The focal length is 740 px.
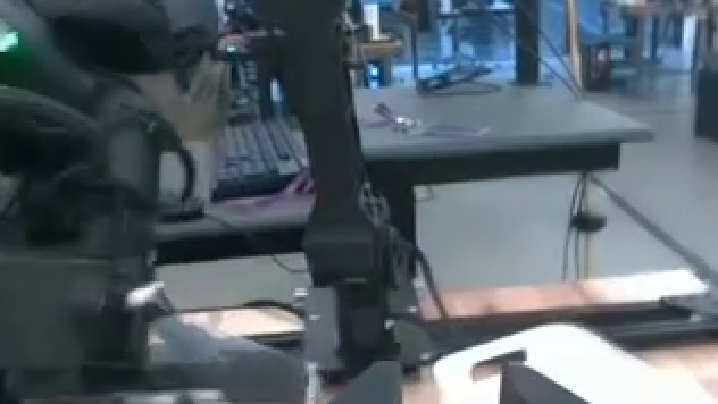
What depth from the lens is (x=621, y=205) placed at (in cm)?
390.2

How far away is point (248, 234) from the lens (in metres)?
1.00

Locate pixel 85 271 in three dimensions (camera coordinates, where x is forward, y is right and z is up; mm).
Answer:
(256, -94, -24)

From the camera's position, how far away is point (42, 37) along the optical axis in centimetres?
25.9

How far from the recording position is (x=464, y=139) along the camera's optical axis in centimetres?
103.2

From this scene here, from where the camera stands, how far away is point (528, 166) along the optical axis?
3.413 ft

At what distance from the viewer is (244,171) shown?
3.719ft

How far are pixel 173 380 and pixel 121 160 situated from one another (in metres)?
0.09

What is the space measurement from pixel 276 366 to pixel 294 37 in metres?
0.34

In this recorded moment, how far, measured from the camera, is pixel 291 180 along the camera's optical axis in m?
1.11

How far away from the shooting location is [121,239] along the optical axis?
28.5cm

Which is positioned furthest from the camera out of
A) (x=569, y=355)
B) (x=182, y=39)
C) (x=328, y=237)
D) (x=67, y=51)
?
(x=328, y=237)

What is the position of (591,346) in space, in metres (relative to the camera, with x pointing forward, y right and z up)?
(0.575, 0.187, -0.116)

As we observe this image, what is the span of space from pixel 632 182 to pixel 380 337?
154.95 inches

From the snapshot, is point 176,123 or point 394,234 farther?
point 394,234

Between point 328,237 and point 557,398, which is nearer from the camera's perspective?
point 557,398

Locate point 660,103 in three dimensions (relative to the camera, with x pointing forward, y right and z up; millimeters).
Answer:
(5446, 2242, 731)

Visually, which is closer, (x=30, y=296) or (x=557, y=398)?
(x=557, y=398)

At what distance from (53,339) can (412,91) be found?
1.19 m

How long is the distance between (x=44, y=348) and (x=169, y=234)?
0.76m

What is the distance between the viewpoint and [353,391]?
0.302ft

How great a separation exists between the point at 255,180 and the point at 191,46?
792 millimetres

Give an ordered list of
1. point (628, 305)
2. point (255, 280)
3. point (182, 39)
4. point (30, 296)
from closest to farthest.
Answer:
1. point (30, 296)
2. point (182, 39)
3. point (628, 305)
4. point (255, 280)
